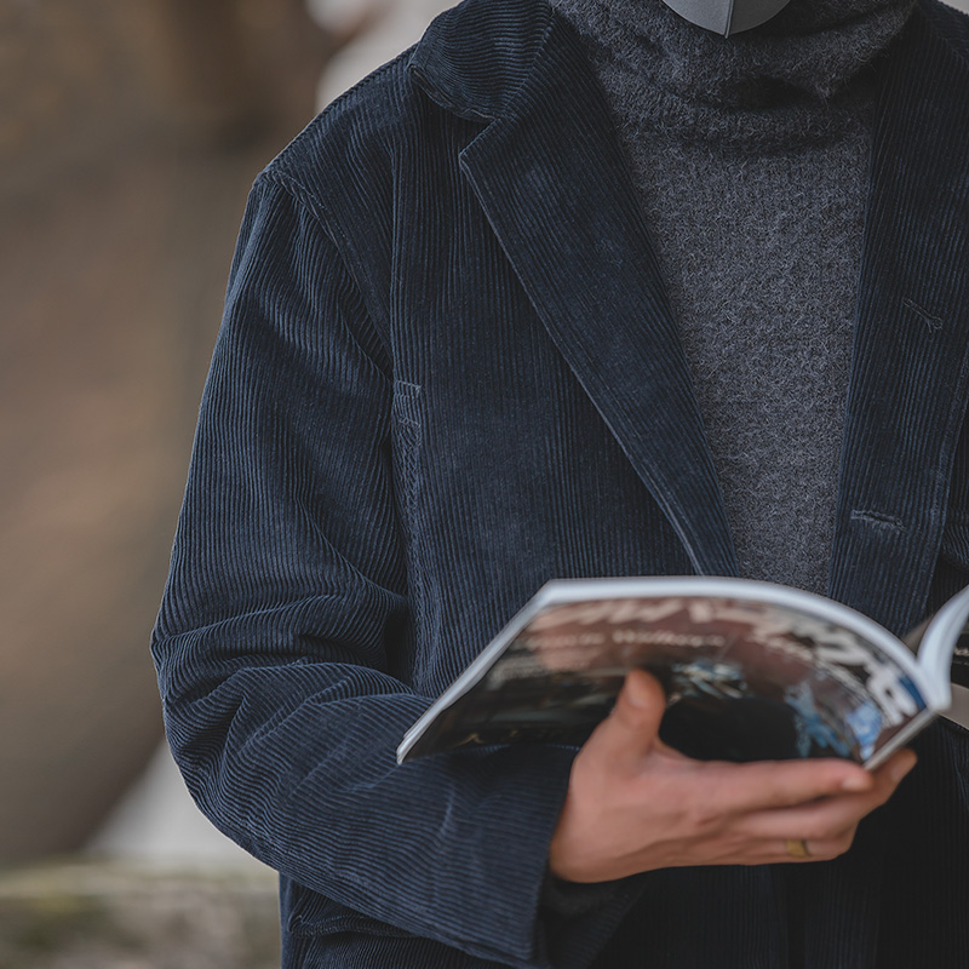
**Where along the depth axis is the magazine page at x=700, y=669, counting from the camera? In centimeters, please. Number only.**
80.0

